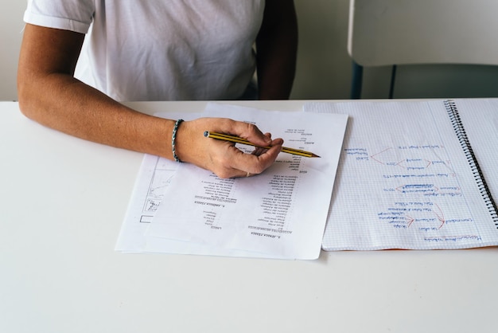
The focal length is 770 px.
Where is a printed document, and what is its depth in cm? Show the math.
Position in the image: (254, 199)
Edges: (125, 250), (340, 150)
Apparent size = sqrt((340 - 125)^2 + (250 - 150)^2) = 237 px
Actual size: about 29.7 cm
Distance from the camera = focal length * actual size / apparent size = 770 * 29.7 / 237 = 96.5 cm
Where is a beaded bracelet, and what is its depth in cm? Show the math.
Position in the image: (174, 140)
Edges: (175, 160), (177, 120)
Apparent size = sqrt((177 - 175)^2 + (160 - 120)^2) = 40 px
Actual size: about 5.3 cm
Distance from the camera = focal length * actual size / apparent size = 770 * 5.3 / 40 = 102.0 cm
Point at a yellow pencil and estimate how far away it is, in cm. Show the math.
Position in the image: (250, 143)
Edges: (204, 133), (319, 156)
Apparent size = sqrt((319 - 204)^2 + (156 - 133)^2) = 117 px
Actual size: about 15.1 cm
Distance from the camera = focal length * actual size / apparent size = 770 * 15.1 / 117 = 99.4 cm
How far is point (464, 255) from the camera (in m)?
0.910
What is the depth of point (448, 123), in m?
1.080
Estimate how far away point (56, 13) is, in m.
1.066
